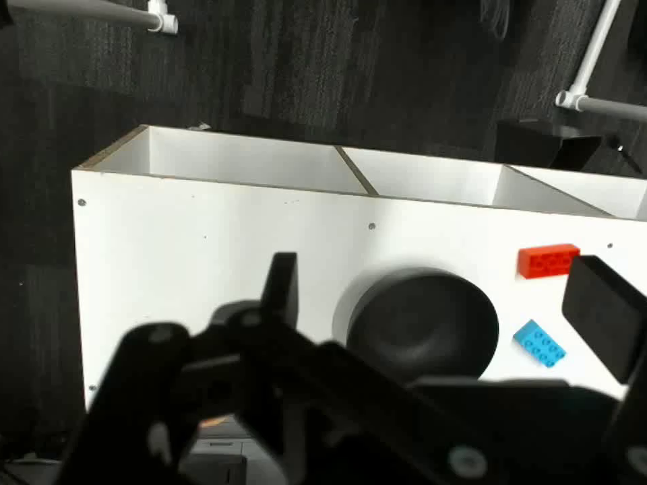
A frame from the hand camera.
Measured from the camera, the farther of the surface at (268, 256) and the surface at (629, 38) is the surface at (629, 38).
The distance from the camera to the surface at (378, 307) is 53 centimeters.
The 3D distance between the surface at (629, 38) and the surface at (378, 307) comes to 131 centimeters.
